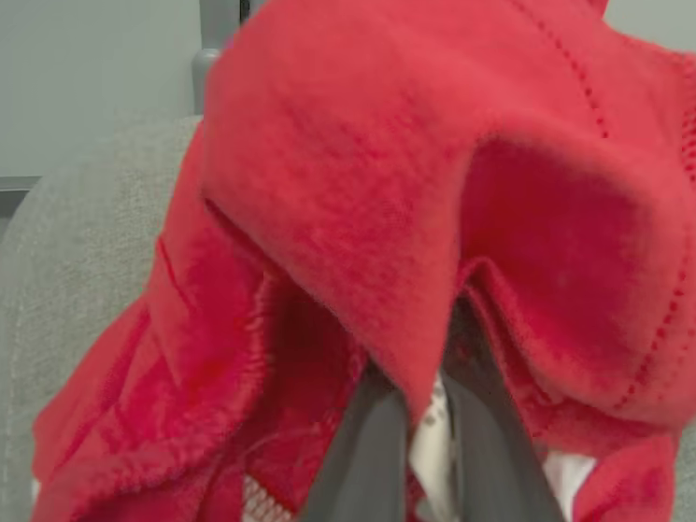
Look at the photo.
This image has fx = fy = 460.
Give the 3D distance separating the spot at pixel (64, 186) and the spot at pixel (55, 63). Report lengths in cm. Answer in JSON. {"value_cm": 30.9}
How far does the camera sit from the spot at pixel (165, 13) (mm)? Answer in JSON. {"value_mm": 449}
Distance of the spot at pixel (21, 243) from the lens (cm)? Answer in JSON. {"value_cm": 20.2}
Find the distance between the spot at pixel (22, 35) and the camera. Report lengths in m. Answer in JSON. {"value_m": 0.436}
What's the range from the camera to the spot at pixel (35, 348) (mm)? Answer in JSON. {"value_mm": 168}
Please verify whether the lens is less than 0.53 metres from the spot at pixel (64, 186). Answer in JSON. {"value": true}
